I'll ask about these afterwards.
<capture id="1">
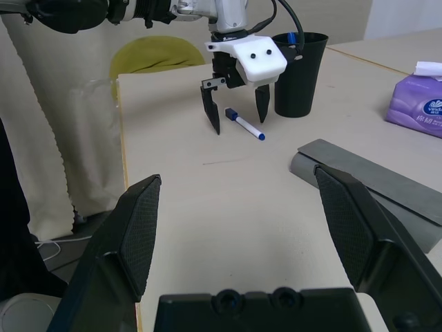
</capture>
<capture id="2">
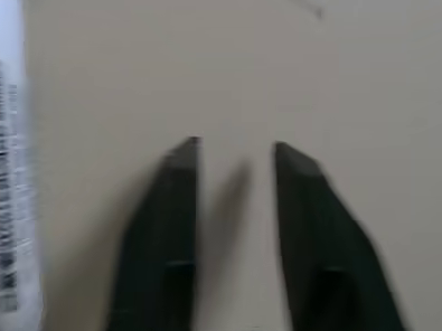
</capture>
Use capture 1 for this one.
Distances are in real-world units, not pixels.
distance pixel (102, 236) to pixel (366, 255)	82 millimeters
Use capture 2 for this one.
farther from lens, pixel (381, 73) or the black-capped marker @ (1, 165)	pixel (381, 73)
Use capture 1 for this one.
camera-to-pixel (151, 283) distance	219 millimeters
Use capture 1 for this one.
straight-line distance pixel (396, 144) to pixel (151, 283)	341 millimeters
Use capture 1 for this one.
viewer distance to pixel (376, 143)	357 millimeters
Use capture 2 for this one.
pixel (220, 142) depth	137 millimeters
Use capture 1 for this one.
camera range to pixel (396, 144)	353 millimeters
